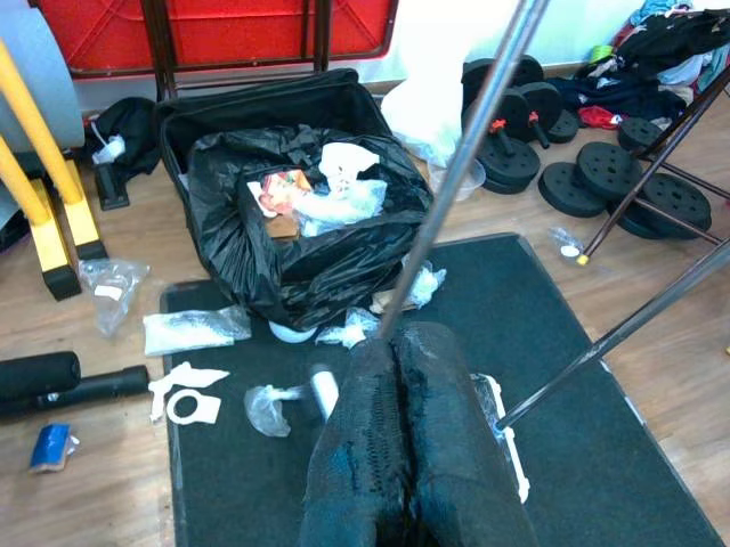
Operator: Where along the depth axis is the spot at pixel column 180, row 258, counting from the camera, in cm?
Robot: about 101.3 cm
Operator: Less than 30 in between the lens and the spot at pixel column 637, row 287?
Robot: no
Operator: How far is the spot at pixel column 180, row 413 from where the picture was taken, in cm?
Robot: about 81.8 cm
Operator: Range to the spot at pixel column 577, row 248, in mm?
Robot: about 1282 mm
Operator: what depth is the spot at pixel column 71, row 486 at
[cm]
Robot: about 73.2 cm
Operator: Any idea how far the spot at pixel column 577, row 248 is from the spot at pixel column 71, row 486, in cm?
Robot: about 125.7 cm
